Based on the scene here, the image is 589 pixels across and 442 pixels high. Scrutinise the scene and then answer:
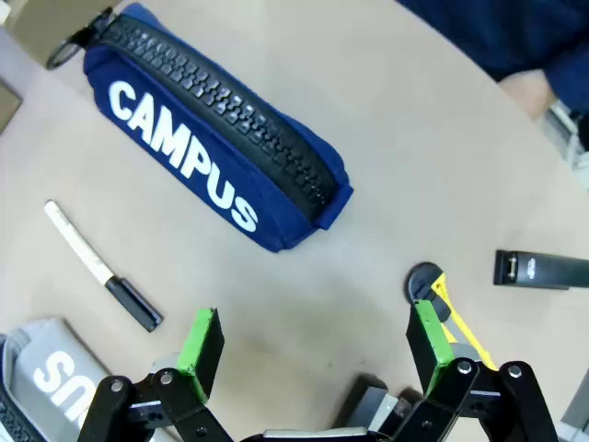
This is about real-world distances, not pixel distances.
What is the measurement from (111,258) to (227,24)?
224 millimetres

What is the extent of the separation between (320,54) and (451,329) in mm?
263

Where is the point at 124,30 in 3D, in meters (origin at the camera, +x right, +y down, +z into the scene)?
(-0.105, -0.122, 0.165)

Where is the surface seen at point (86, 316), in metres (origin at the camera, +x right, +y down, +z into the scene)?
(-0.165, 0.070, 0.226)

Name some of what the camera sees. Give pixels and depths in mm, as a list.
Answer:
- navy pouch [213, 157]: 200 mm
- marker [102, 267]: 227 mm

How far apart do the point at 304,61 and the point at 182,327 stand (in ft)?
0.782

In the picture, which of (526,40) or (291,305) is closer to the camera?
(291,305)

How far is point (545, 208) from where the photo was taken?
284 millimetres

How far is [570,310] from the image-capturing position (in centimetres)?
27.9

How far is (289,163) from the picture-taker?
0.175 metres

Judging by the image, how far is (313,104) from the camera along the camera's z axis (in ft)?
0.862

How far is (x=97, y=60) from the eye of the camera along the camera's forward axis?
18.3 cm

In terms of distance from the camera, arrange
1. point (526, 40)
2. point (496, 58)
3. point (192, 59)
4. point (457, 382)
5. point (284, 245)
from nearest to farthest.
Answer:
point (457, 382)
point (192, 59)
point (284, 245)
point (526, 40)
point (496, 58)

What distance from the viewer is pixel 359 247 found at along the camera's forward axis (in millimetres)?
256

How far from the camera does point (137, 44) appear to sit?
16.6 cm

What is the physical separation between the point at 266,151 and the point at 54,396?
0.227 meters

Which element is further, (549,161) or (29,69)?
(549,161)

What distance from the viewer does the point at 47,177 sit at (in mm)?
230
